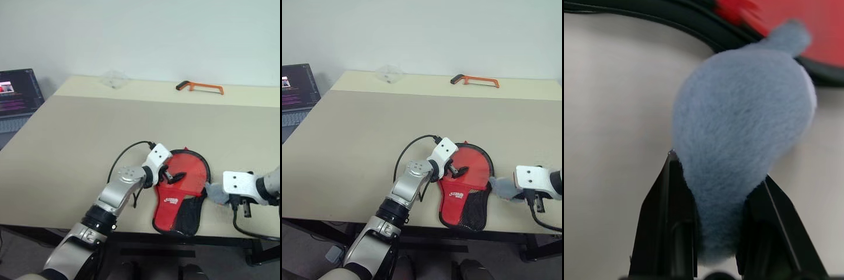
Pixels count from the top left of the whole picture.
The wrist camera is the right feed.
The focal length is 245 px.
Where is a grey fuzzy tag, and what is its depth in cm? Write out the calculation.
Pixel: (742, 124)
Edges: (676, 98), (778, 158)
Size in pixels = √((778 - 676)² + (158 - 98)²) = 118 px
Actual size ≈ 3.2 cm
Depth = focal length × actual size / size in pixels = 245 × 3.2 / 118 = 6.6 cm
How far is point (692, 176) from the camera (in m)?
0.064
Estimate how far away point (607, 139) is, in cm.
13.4
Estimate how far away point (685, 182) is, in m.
0.066
